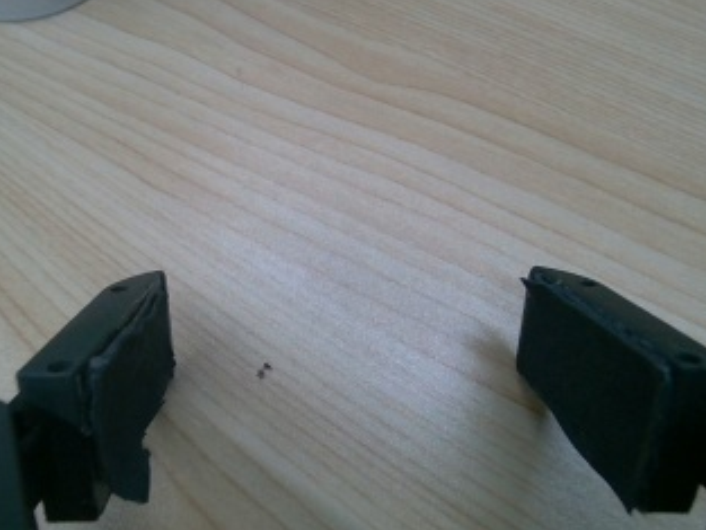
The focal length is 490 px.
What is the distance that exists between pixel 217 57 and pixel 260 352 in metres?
0.098

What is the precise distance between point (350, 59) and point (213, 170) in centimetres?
5.9

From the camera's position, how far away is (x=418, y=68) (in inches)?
6.04

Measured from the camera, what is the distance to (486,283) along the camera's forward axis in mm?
117

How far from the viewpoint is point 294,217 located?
0.121 m

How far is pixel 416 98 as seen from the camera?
14.7 centimetres

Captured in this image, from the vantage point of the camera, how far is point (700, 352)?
0.207ft

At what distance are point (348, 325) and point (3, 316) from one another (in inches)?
3.03

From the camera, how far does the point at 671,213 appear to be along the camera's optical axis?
13.3 centimetres

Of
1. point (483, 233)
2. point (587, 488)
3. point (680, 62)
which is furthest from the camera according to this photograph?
point (680, 62)

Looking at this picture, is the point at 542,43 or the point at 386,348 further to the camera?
the point at 542,43

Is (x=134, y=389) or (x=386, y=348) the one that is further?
(x=386, y=348)

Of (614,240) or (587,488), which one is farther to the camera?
(614,240)

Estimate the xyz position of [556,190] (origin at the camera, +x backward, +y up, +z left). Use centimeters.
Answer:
(-13.3, 1.9, -5.3)

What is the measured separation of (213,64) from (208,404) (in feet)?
0.344

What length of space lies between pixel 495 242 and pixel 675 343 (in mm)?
61

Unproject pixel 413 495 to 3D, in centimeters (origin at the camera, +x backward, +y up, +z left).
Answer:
(-9.2, -4.3, -1.1)

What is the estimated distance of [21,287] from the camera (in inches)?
4.17

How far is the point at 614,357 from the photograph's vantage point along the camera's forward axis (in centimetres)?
6.8

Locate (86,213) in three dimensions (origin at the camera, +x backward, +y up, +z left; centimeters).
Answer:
(-11.7, 1.3, 6.7)

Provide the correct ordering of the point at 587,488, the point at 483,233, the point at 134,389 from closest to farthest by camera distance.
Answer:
the point at 134,389 < the point at 587,488 < the point at 483,233

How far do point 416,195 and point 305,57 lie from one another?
6.1 cm

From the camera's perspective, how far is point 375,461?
0.310ft
